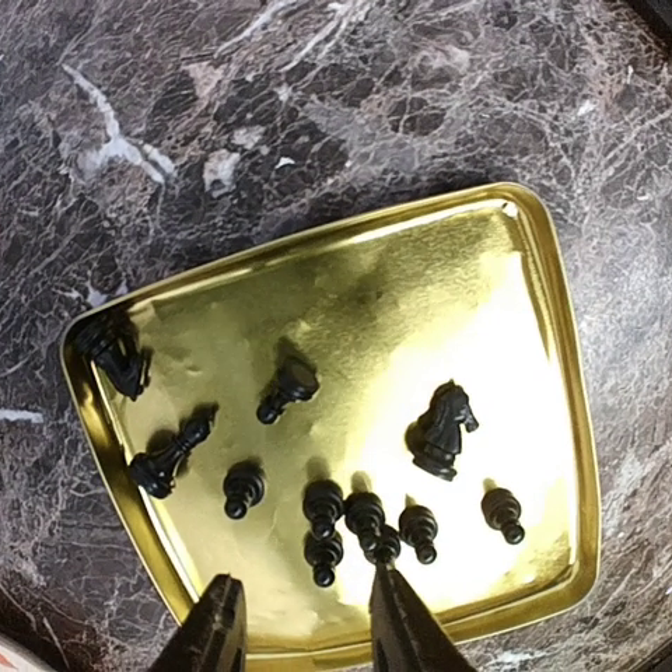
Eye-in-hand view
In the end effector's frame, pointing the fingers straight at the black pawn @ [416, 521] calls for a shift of 1.6 in to the right and 1.7 in down.
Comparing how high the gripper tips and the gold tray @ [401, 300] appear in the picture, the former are lower.
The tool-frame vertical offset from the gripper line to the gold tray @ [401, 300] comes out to 1.3 in up.
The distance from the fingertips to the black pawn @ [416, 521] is 3.4 in.
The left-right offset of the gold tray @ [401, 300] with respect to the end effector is 1.3 in to the right.
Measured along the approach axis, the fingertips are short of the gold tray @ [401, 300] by 3.5 in.
